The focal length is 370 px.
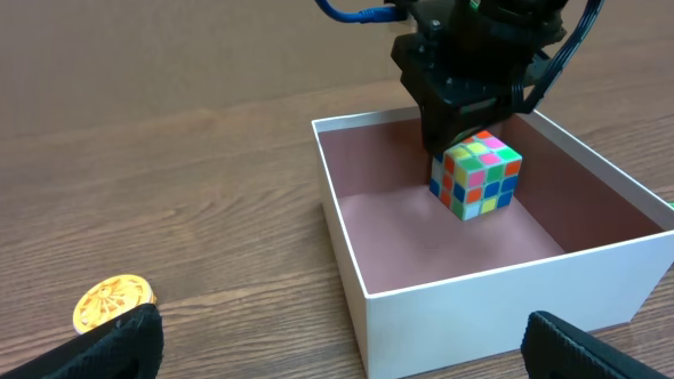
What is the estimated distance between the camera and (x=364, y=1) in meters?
0.536

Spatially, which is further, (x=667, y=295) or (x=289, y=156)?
(x=289, y=156)

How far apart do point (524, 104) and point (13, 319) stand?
40.7cm

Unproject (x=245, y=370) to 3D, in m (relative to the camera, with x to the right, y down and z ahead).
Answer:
(-0.060, 0.119, 0.243)

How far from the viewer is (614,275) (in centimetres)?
20.7

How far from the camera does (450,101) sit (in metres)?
0.214

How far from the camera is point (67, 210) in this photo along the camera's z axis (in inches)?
15.52

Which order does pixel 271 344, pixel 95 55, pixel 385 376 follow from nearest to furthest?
pixel 385 376 < pixel 271 344 < pixel 95 55

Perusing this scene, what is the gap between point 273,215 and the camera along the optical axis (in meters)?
0.365

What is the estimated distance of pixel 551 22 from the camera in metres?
0.195

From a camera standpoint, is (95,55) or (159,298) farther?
(95,55)

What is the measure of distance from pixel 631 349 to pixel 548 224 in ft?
0.370

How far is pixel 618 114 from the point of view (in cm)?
47.7

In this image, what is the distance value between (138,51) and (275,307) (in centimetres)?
41.8

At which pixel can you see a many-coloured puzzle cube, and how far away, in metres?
(476, 172), 0.312 metres

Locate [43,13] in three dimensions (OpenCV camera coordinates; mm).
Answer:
(-355, -214, 455)

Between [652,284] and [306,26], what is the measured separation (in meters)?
0.493

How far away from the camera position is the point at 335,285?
292 mm
